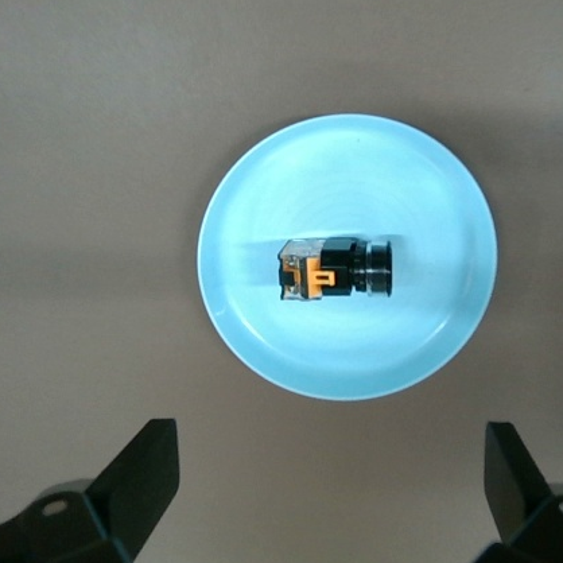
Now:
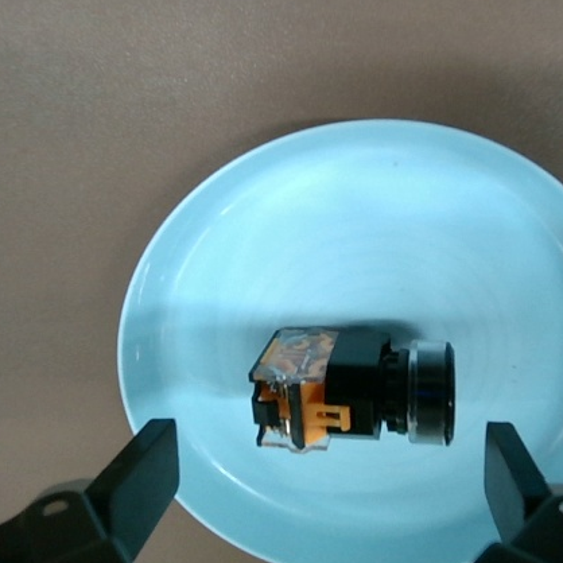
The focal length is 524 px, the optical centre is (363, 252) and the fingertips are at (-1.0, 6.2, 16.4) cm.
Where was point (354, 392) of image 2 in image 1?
[336, 263]
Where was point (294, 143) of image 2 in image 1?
[298, 128]
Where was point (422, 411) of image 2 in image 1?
[374, 276]
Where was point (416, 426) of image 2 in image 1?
[371, 286]
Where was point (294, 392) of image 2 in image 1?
[303, 264]
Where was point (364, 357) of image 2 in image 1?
[341, 246]
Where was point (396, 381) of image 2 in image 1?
[359, 260]
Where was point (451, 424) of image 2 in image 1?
[390, 283]
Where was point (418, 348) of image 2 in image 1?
[371, 244]
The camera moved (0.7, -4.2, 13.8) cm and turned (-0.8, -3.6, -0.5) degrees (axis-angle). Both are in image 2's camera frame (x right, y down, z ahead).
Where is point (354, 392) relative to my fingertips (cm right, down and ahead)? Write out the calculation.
Match in image 1: (336, 263)
Lens distortion: small
Without the rotation = (336, 263) rotated by (0.8, 3.6, 0.5) degrees = (369, 256)
Parallax in y = 256 - 392 = -136 px
Pixels from centre = 256 - 252 = 4 px
Depth = (focal length * move down - pixels from centre * move ahead) / parallax = (524 * (-4.2) - 4 * 13.8) / (-136) = (-2200.8 - 55.2) / (-136) = -2256 / (-136) = 16.6 cm
Right of the camera = (x - centre x) * depth / focal length = (354 - 363) * 16.6 / 524 = -0.3 cm
Down from the camera = (y - centre y) * depth / focal length = (392 - 252) * 16.6 / 524 = 4.4 cm
From the fingertips = (right, down, depth) - fingertips = (-0.3, 4.4, 16.6) - (-1.0, 6.2, 16.4) = (0.7, -1.8, 0.2) cm
Between the fingers? maybe
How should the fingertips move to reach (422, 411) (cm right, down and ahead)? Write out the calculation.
Match in image 1: (374, 276)
Lens distortion: small
Without the rotation = (374, 276) rotated by (0.8, 3.6, 0.5) degrees = (407, 269)
Parallax in y = 269 - 411 = -142 px
Pixels from centre = 269 - 252 = 17 px
Depth = (focal length * move down - pixels from centre * move ahead) / parallax = (524 * (-4.2) - 17 * 13.8) / (-142) = (-2200.8 - 234.6) / (-142) = -2435.4 / (-142) = 17.2 cm
Right of the camera = (x - centre x) * depth / focal length = (422 - 363) * 17.2 / 524 = 1.9 cm
Down from the camera = (y - centre y) * depth / focal length = (411 - 252) * 17.2 / 524 = 5.2 cm
From the fingertips = (right, down, depth) - fingertips = (1.9, 5.2, 17.2) - (-1.0, 6.2, 16.4) = (2.9, -1.0, 0.8) cm
Between the fingers? maybe
